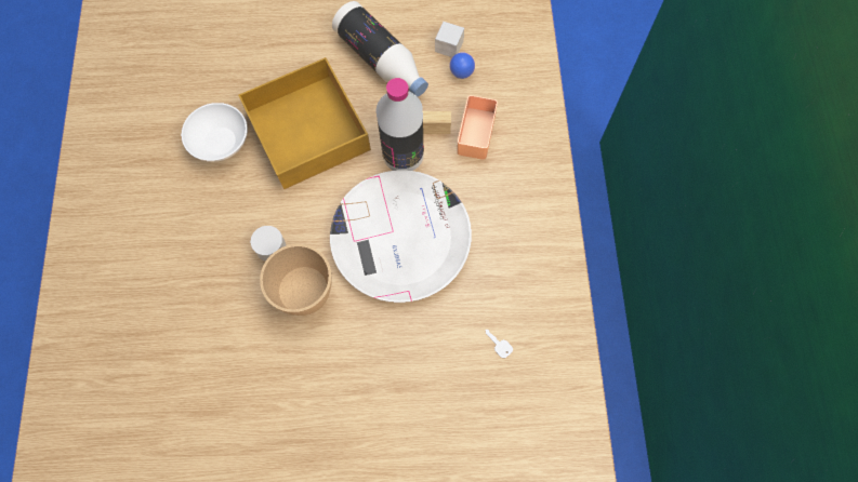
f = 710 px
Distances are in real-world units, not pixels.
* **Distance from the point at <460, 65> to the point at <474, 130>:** 10.9 cm
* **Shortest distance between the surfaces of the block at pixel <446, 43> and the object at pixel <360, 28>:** 4.8 cm
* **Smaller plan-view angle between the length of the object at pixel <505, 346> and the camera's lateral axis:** 48°
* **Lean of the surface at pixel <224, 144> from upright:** 90°
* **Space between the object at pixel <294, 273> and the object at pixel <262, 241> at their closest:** 1.9 cm
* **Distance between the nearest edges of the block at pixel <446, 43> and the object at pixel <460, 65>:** 0.9 cm
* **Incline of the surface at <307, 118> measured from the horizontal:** 0°
